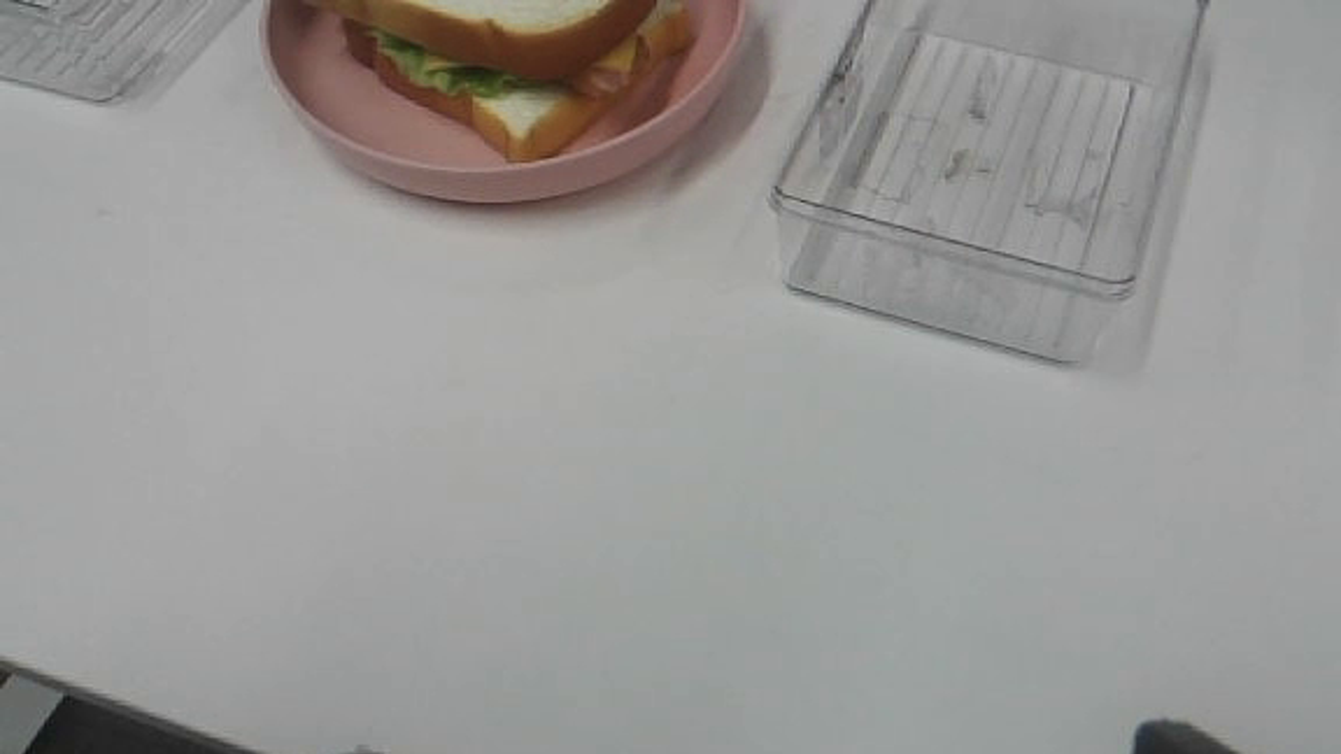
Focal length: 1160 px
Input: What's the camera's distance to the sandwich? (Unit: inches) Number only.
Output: 18.2
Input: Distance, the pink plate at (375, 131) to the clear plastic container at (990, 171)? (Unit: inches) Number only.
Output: 10.0
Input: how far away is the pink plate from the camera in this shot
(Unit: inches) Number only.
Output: 19.0
